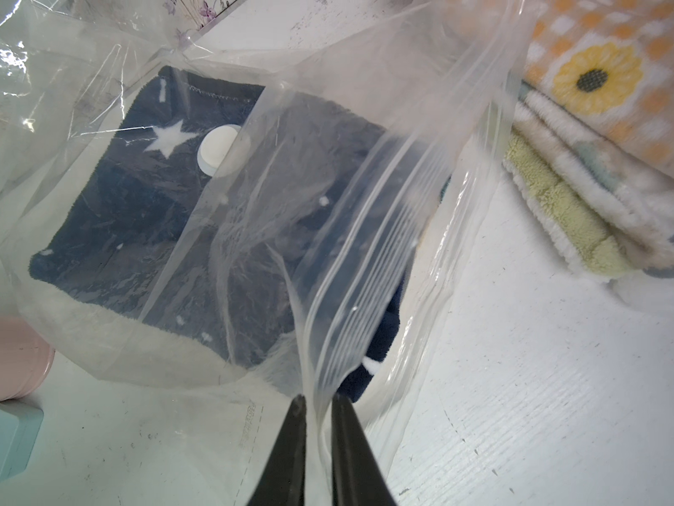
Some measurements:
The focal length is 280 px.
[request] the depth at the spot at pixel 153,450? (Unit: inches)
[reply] 11.3 in
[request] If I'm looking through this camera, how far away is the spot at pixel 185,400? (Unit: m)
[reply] 0.294 m
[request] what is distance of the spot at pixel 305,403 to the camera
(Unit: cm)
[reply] 9.0 cm
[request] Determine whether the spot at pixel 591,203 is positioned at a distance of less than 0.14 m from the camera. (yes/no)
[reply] No
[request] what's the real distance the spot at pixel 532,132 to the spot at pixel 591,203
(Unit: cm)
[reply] 7.9 cm
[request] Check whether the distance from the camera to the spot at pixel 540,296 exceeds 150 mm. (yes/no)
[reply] Yes
